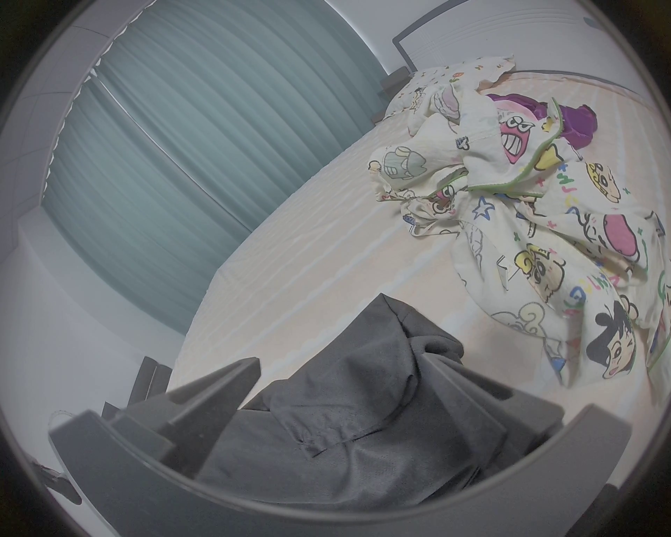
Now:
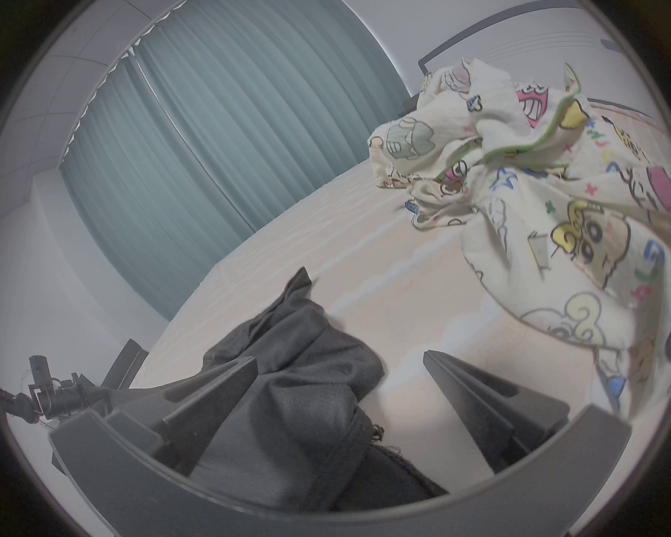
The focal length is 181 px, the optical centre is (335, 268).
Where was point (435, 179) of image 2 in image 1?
[428, 198]
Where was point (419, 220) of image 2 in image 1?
[416, 231]
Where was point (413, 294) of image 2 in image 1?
[417, 297]
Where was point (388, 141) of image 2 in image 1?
[385, 165]
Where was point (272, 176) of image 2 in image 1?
[259, 173]
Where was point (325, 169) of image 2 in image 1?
[311, 159]
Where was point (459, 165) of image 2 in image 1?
[448, 188]
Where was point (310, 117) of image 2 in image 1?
[289, 109]
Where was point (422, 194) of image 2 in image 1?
[417, 211]
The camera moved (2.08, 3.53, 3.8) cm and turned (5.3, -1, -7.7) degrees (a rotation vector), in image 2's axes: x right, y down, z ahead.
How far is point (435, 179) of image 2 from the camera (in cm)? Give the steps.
Match in image 1: (428, 198)
Lens distortion: too large to triangulate
Estimated depth ≈ 14.1 cm
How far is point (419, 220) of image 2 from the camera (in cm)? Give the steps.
Match in image 1: (416, 231)
Lens distortion: too large to triangulate
Estimated depth ≈ 16.7 cm
